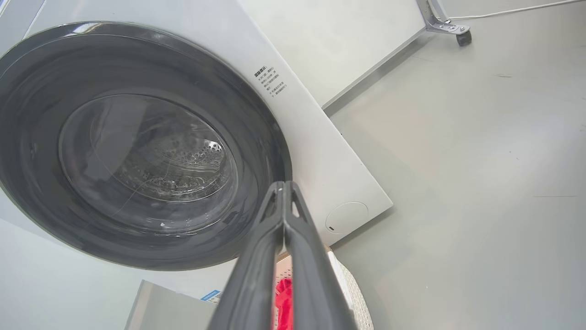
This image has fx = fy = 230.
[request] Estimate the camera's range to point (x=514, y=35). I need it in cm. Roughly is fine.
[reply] Approximately 64 centimeters.
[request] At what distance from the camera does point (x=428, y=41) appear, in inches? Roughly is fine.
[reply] Approximately 37 inches.
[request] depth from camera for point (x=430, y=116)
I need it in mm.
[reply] Approximately 685 millimeters.
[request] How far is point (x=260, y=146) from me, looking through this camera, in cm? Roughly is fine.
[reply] Approximately 38 centimeters.
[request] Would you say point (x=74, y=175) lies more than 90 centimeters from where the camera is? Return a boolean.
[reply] False
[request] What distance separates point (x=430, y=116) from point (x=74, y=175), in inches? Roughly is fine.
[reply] Approximately 34 inches.
